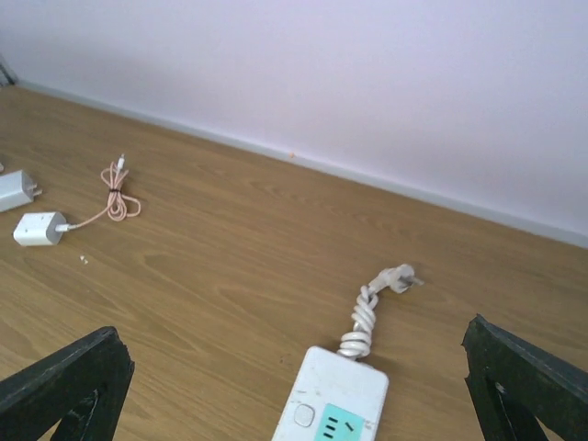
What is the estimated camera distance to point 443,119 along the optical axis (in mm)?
421

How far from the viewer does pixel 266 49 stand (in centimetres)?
45.1

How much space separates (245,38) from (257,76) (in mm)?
52

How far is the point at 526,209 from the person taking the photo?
462mm

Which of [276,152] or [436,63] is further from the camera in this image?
[276,152]

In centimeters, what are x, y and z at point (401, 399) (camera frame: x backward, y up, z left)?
(-33.8, -16.8, -10.0)

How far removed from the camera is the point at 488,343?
0.083m

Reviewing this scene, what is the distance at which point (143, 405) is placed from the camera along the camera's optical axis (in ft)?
1.119

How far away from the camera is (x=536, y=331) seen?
0.373 m

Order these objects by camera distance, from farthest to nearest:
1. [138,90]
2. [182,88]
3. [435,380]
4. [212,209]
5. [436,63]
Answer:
1. [138,90]
2. [182,88]
3. [212,209]
4. [436,63]
5. [435,380]

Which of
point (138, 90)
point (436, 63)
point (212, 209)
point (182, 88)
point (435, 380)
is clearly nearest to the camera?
point (435, 380)

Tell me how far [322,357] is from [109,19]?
55.5 centimetres

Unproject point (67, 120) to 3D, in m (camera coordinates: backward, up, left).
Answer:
(-0.635, 0.181, 0.407)

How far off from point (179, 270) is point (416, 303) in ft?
0.916

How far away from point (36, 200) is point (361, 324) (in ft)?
1.602

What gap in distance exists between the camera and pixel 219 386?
35.0cm

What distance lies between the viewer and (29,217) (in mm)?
461

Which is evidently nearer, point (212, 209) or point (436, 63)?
point (436, 63)

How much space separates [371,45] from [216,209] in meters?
0.280

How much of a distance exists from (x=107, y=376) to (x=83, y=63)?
0.706 m

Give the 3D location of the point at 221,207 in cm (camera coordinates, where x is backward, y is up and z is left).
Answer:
(-49.6, 2.0, 10.1)

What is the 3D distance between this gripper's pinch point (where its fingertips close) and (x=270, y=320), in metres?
0.306

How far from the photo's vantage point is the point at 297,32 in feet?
1.373

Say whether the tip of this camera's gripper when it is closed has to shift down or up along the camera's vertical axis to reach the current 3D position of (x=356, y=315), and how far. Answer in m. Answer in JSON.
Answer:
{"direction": "down", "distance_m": 0.062}

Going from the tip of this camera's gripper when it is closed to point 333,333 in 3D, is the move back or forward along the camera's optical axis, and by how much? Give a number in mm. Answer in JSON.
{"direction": "forward", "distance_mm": 284}

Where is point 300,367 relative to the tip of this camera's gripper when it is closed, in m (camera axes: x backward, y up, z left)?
(-0.233, -0.101, -0.004)
